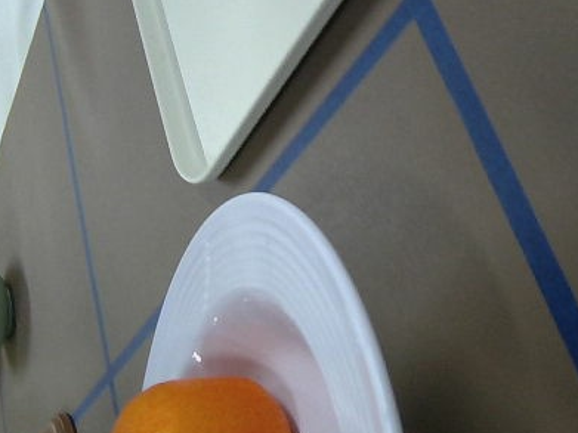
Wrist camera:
<question>What is the direct line distance between the surface at column 512, row 223 and the surface at column 444, row 21? No need to be exact. Say it as you would aloud.</question>
<answer>eighty millimetres</answer>
<question>With the surface at column 238, row 402 as zero, what's the depth of the surface at column 219, row 30? No need to be exact. Say it as you would aloud.</question>
<answer>one hundred sixty-eight millimetres</answer>
<question>quick q: the surface at column 444, row 21 farther from cam than the surface at column 167, row 0? Yes or no?</question>
<answer>no</answer>
